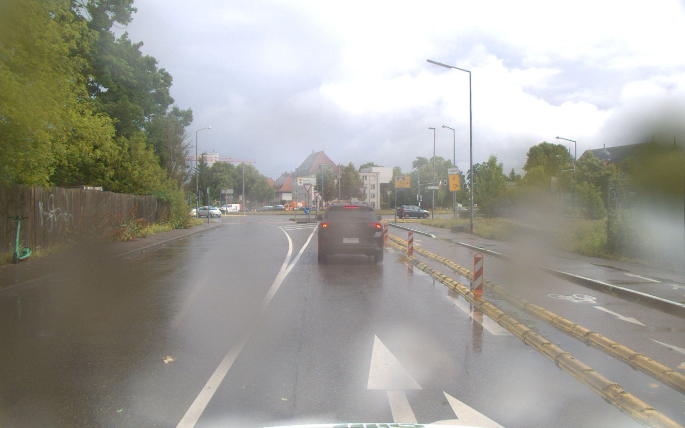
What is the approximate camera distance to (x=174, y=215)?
39.6 metres

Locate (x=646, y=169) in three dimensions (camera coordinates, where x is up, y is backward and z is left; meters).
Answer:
(1.11, -16.35, -8.47)

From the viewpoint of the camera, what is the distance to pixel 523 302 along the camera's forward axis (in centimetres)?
915

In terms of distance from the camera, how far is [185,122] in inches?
2090

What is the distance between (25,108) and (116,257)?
6.57m

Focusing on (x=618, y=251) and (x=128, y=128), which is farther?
(x=128, y=128)

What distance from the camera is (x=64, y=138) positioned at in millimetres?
11758

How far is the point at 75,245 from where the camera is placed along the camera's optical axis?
66.4 ft

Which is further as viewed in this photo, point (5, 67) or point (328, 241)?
point (328, 241)

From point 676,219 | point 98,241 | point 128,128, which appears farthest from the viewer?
point 128,128

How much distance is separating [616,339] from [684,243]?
8.45 m

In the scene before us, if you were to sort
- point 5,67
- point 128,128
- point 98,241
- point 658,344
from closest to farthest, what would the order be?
1. point 658,344
2. point 5,67
3. point 98,241
4. point 128,128

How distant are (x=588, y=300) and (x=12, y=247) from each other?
14.9m

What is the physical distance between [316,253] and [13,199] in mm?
8890

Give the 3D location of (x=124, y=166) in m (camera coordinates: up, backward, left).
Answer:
(2.77, -38.28, 14.85)

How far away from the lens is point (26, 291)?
11.0 meters

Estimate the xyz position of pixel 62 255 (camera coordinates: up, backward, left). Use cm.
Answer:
(-133, -1767, 875)

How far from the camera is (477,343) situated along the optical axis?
9.25m

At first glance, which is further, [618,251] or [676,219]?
[618,251]

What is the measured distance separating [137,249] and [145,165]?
21.4 meters

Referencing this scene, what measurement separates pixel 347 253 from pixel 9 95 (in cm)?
809

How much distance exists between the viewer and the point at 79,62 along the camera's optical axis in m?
14.4

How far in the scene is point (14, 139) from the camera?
12817 mm
